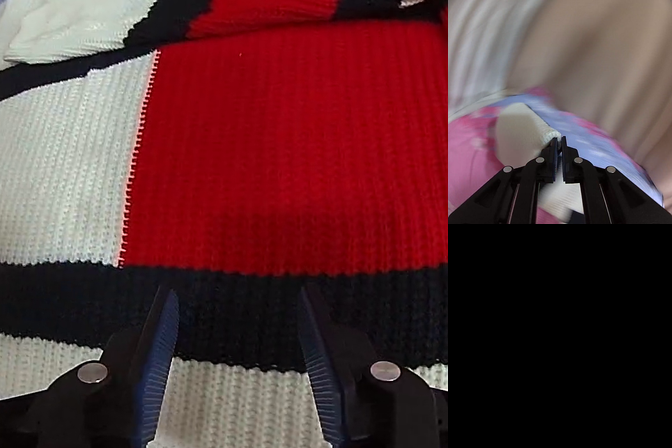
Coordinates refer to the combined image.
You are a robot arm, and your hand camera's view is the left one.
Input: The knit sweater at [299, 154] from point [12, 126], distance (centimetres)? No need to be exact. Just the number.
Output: 23
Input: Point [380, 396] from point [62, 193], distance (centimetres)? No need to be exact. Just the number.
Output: 22
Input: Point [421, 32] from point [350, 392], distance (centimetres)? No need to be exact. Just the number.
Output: 22
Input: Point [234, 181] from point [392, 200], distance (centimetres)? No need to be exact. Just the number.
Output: 8
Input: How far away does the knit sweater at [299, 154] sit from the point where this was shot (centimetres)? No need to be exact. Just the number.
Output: 20
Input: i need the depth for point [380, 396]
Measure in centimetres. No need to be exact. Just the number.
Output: 7
